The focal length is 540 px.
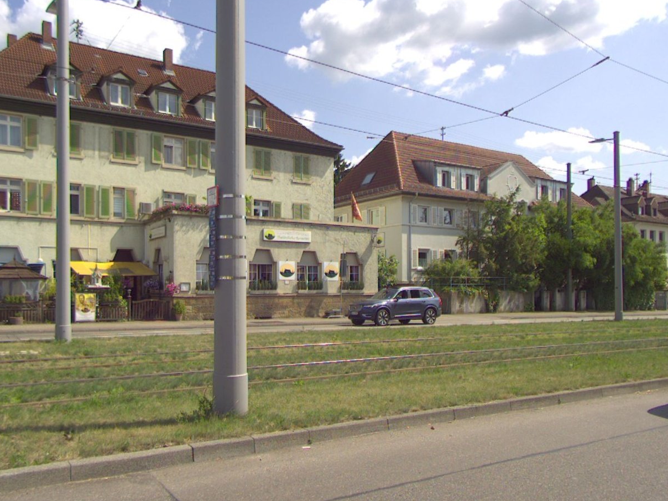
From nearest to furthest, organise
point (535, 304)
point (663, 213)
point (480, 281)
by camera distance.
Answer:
point (480, 281), point (535, 304), point (663, 213)

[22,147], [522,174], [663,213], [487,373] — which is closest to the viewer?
[487,373]

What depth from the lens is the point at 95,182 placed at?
89.6ft

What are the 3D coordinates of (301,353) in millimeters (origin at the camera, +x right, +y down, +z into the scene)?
(-698, 2067, 11334)

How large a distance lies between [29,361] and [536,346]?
443 inches

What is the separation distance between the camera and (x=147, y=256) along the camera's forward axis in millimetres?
27743

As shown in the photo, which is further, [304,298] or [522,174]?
[522,174]

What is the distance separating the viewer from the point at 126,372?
8317 millimetres

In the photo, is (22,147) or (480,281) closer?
(22,147)

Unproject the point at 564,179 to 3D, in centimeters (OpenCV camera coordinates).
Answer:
(1712, -501, 4381)

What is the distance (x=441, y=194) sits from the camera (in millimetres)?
42547

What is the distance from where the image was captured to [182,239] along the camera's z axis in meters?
25.5

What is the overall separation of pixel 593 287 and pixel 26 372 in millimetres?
45641

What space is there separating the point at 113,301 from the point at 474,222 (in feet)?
88.6

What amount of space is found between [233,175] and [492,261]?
35691mm

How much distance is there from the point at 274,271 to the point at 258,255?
3.85 feet

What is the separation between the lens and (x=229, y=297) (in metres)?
5.47

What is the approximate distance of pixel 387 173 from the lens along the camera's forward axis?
42.2 metres

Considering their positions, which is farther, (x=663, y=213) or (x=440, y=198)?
(x=663, y=213)

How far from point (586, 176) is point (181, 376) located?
66112mm

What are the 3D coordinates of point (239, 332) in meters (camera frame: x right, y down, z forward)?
(-0.99, 0.81, 5.54)

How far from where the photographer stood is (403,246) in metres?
40.4

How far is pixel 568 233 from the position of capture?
148 ft
